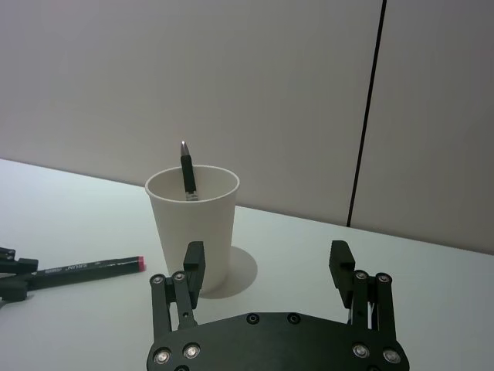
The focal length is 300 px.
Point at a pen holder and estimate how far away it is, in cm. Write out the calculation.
Position in the image: (184, 222)
Edge pixels: (156, 222), (231, 232)
Size in the image = sqrt((231 - 156)^2 + (232 - 222)^2) = 76 px
Real size: about 7.2 cm
Depth = focal length * real size / size in the image = 300 * 7.2 / 76 = 28.4 cm
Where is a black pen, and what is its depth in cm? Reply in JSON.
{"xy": [186, 160], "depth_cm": 31.9}
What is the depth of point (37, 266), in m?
0.322
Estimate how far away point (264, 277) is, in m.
0.336
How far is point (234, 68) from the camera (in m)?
0.412
